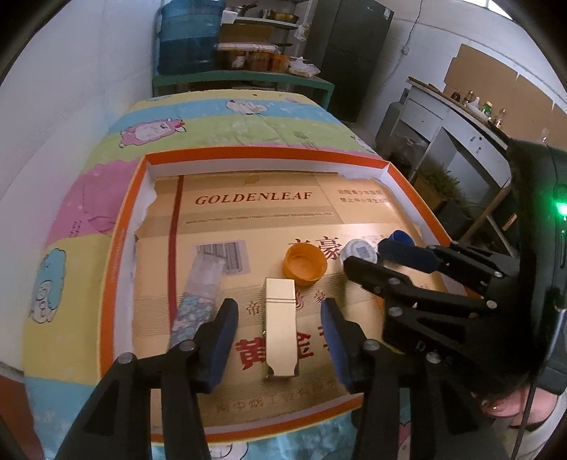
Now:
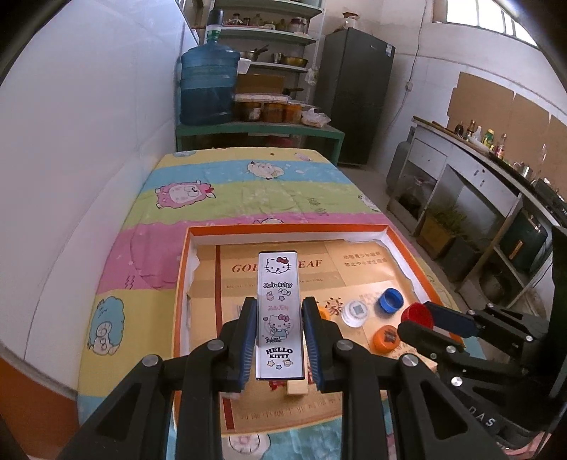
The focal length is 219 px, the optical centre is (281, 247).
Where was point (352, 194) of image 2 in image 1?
[344, 133]
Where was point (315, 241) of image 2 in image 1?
[303, 172]
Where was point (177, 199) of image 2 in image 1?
[142, 137]
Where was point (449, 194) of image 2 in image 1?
[442, 158]
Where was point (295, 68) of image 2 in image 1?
[284, 24]
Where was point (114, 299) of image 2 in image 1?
[58, 252]
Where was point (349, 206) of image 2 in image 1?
[342, 144]
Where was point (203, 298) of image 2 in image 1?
[154, 237]
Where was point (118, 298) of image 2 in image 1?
[61, 249]
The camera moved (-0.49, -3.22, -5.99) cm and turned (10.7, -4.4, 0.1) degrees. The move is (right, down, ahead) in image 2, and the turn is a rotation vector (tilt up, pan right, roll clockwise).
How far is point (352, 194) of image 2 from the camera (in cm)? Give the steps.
Match in image 1: (344, 133)
Lens distortion: too large to triangulate
Depth ≈ 45.3 cm
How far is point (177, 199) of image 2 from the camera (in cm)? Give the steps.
Match in image 1: (142, 137)
Lens distortion: too large to triangulate
Depth ≈ 35.6 cm
